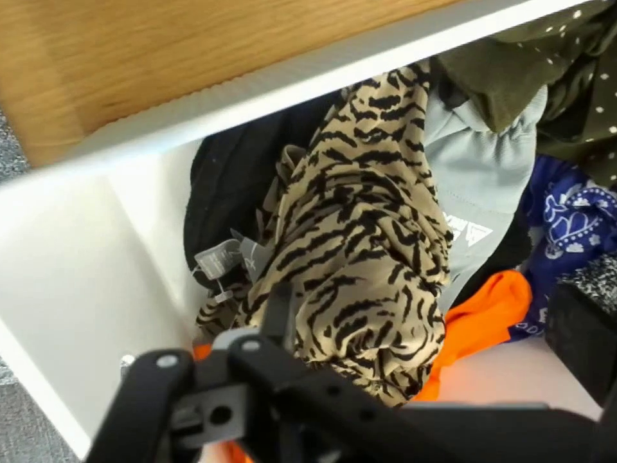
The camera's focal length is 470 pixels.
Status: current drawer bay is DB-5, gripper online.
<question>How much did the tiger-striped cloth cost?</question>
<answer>I can't tell its price from the photo.</answer>
<question>is point (207, 141) closer than 0.13 m to the camera
Answer yes or no.</question>
<answer>no</answer>
<question>Find the depth of the point located at (485, 315). Use metres. Round it. Answer in a sentence.</question>
<answer>That's 0.35 m.</answer>
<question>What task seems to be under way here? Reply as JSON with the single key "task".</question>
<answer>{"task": "handling cloth items in an open drawer with a gripper"}</answer>
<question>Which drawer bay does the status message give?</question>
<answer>Drawer bay DB-5</answer>
<question>Give the depth of point (496, 74) relative to the camera. Use metres. Round it. Tell me briefly.</question>
<answer>About 0.24 m.</answer>
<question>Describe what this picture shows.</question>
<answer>A black gripper is held over an open white drawer containing a crumpled tiger-striped cloth and other fabric items in orange, grey, black, blue and dark green.</answer>
